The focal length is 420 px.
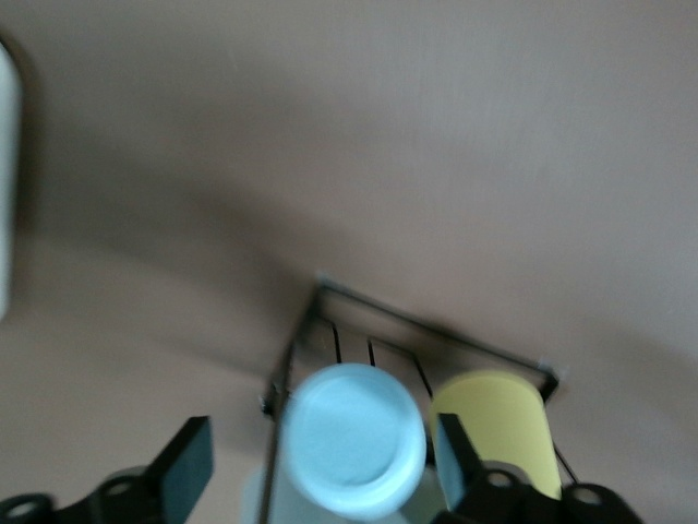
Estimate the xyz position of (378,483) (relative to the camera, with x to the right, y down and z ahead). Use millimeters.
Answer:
(14, 112, 218)

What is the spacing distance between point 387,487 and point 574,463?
1.003 feet

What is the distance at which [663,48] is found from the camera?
277 mm

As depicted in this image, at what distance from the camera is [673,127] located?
0.977 feet

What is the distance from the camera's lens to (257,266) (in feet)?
1.057

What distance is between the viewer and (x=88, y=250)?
1.014 ft

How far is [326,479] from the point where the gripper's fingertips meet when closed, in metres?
0.073

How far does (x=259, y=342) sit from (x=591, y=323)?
0.283 meters

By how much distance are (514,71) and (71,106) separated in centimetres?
29.0

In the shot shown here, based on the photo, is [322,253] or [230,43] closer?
[230,43]

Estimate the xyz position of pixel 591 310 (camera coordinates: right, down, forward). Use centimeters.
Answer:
(20.2, 3.7, 35.5)

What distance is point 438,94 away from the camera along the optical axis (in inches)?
11.04

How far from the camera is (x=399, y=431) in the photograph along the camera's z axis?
22.7 centimetres

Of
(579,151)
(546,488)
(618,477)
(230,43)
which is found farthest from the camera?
(618,477)

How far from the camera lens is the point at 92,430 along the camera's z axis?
1.228 ft

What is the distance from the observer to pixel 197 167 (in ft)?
0.952

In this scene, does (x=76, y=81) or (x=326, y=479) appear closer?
(x=326, y=479)

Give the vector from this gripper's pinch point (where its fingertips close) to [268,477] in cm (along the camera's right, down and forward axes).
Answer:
(-3.4, 5.0, 6.0)

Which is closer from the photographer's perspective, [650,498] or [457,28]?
[457,28]

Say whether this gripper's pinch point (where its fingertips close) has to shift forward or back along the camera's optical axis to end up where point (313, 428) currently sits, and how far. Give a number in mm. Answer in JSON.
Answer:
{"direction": "forward", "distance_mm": 63}

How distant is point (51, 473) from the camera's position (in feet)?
1.282

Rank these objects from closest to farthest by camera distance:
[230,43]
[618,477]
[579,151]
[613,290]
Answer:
[230,43]
[579,151]
[613,290]
[618,477]

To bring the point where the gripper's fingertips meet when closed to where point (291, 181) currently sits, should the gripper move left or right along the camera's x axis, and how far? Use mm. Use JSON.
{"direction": "left", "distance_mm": 32}

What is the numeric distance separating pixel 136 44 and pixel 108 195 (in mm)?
102

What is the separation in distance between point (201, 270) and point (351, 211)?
12.3cm

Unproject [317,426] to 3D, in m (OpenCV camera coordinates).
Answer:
(-0.019, 0.086, 0.227)

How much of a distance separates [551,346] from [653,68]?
0.222 meters
